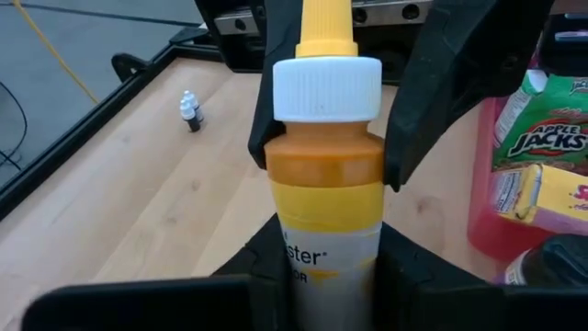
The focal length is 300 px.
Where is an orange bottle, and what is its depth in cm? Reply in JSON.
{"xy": [325, 157], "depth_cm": 6.4}
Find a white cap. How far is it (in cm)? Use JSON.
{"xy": [327, 86], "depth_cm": 6.4}
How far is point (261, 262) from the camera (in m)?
0.07
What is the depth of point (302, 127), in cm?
6.8
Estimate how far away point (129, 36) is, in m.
2.50
